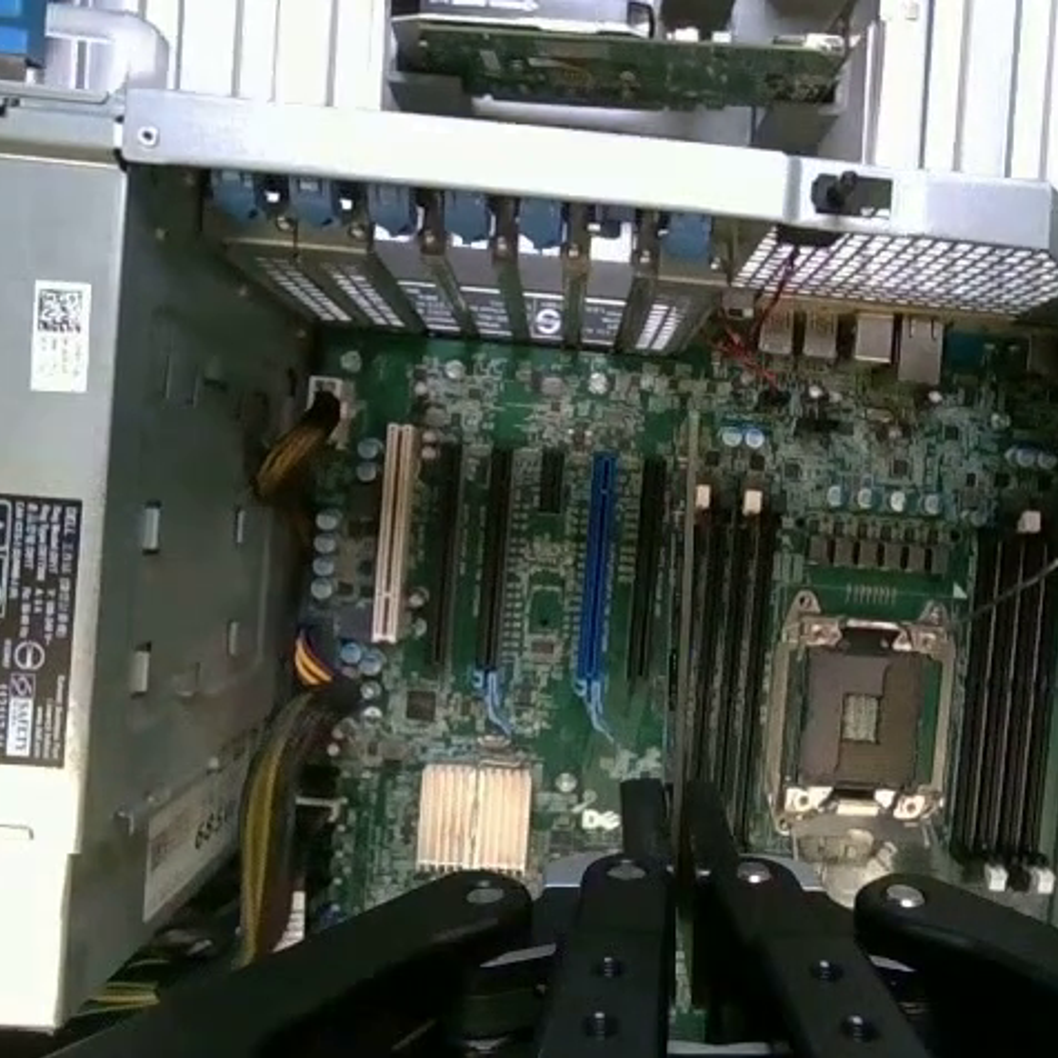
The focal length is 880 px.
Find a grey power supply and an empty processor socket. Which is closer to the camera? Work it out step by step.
Grey power supply: at (3, 556), depth: about 20.5 cm
Empty processor socket: at (854, 716), depth: about 36.6 cm
Comparison: 20.5 < 36.6
Answer: grey power supply
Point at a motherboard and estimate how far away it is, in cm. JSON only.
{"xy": [536, 423], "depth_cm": 35.8}
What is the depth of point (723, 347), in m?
0.354
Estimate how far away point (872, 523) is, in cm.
36.5
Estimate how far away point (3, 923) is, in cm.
21.0
